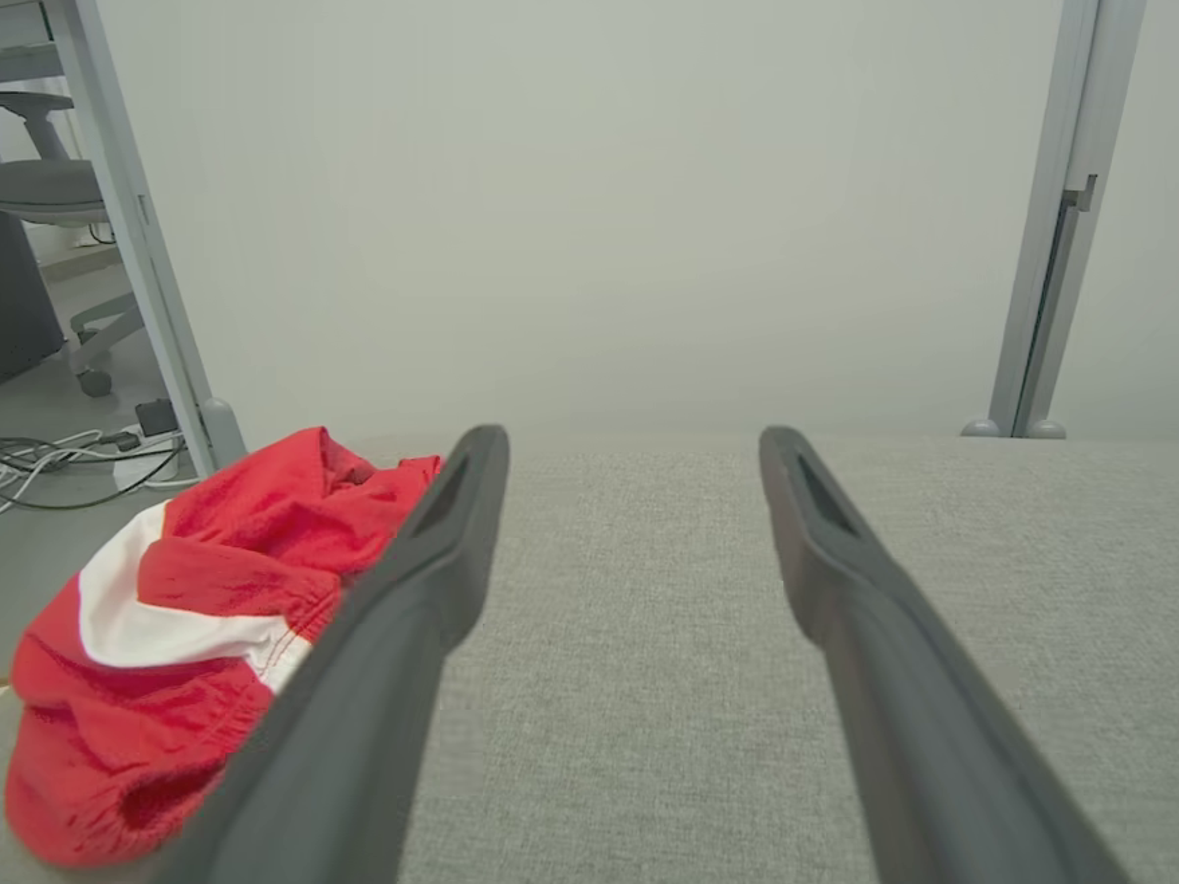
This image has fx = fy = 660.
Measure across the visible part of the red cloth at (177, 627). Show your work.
True size ≈ 20.8 cm
Edges: (23, 840), (322, 429)
Size in pixels = √((322 - 23)² + (840 - 429)²) = 508 px
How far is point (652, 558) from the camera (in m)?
0.332
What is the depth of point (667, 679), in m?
0.261
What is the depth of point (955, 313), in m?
0.682
